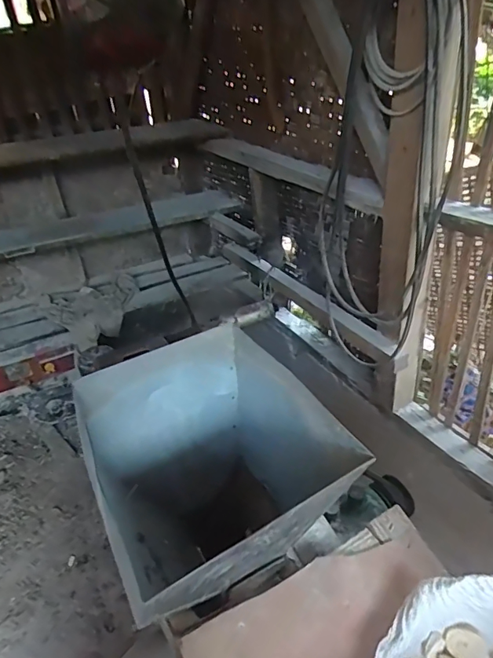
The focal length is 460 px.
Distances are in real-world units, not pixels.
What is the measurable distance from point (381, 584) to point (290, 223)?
51.14 inches

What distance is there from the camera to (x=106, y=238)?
2.026 meters

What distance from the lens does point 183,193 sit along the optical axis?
2.223 metres

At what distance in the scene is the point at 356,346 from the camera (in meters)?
1.300

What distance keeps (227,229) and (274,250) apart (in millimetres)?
209

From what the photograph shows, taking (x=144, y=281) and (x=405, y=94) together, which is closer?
(x=405, y=94)

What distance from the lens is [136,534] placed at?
0.497 meters

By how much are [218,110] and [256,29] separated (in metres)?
0.484

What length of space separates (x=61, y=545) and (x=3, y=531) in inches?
12.14

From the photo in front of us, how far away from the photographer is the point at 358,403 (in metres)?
1.477

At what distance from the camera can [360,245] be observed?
1.358m

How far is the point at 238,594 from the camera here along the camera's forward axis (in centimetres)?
54.4

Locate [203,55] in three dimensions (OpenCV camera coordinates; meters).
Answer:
(-0.181, -1.157, 1.930)

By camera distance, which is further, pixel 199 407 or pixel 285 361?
pixel 285 361

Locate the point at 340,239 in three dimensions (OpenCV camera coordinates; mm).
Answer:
(257, -244, 1248)

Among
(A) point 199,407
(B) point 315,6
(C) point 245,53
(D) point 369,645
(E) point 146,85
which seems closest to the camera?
(D) point 369,645

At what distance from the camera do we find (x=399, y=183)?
1037 millimetres

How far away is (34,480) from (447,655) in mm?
1867

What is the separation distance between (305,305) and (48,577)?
1.296m

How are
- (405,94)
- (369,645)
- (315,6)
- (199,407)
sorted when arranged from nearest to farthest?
(369,645), (199,407), (405,94), (315,6)

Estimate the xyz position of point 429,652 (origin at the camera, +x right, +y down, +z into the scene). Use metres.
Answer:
(0.192, 0.339, 0.478)

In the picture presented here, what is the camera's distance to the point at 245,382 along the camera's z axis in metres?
0.600

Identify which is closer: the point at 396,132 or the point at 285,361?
the point at 396,132
